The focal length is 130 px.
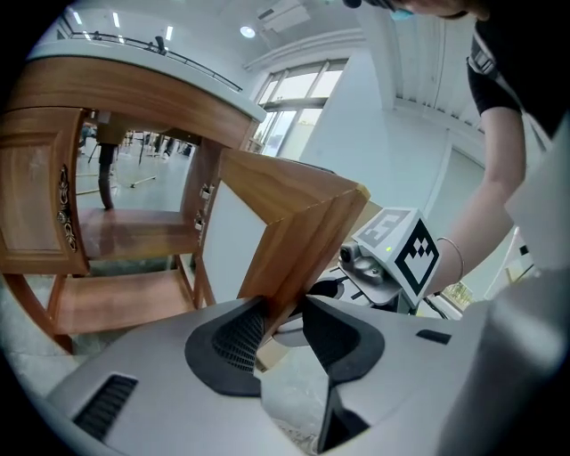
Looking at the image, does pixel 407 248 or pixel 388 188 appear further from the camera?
pixel 388 188

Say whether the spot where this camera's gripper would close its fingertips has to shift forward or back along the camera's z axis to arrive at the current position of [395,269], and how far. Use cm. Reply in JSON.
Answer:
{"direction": "back", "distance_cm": 2.7}

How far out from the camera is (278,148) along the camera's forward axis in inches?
127.81

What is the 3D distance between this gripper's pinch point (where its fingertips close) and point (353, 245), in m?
0.085

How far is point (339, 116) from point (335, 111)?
165 mm

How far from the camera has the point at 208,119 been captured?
0.170 metres

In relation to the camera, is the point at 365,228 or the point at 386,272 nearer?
the point at 386,272

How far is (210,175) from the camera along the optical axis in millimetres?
303

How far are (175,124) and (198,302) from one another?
51.4 cm

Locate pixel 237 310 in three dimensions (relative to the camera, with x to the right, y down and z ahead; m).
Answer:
(-0.031, 0.054, 0.079)

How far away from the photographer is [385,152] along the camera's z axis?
1596 millimetres

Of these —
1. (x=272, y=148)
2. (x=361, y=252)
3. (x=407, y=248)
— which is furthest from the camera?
(x=272, y=148)

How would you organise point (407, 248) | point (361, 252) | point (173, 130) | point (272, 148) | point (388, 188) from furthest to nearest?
point (272, 148), point (388, 188), point (173, 130), point (361, 252), point (407, 248)

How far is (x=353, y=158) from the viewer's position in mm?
1909

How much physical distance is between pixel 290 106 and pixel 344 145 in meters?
2.386

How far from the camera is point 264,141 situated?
354.4 cm

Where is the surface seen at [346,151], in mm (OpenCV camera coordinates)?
(1069, -1311, 1960)

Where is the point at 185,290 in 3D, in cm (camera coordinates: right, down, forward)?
(-40.8, 25.7, 46.1)

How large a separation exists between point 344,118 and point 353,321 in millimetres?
2993

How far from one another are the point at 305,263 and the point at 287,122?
4.210 meters

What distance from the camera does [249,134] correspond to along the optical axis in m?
0.231

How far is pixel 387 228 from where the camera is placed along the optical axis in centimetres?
11.0

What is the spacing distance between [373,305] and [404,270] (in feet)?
0.131

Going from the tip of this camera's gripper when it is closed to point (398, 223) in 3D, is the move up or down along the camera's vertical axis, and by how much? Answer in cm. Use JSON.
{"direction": "up", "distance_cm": 5.8}

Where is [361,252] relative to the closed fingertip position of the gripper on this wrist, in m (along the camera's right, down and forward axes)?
(0.078, -0.028, 0.027)

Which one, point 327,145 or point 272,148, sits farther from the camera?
point 272,148

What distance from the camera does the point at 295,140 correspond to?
2945 millimetres
